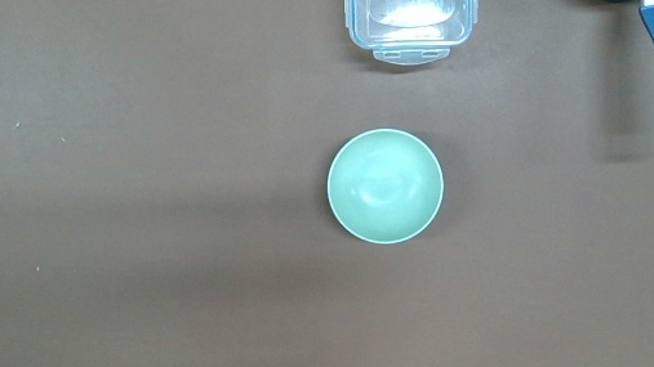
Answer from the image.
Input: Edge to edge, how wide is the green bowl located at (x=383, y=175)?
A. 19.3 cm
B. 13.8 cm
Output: B. 13.8 cm
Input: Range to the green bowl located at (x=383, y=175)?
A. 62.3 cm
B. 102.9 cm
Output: A. 62.3 cm
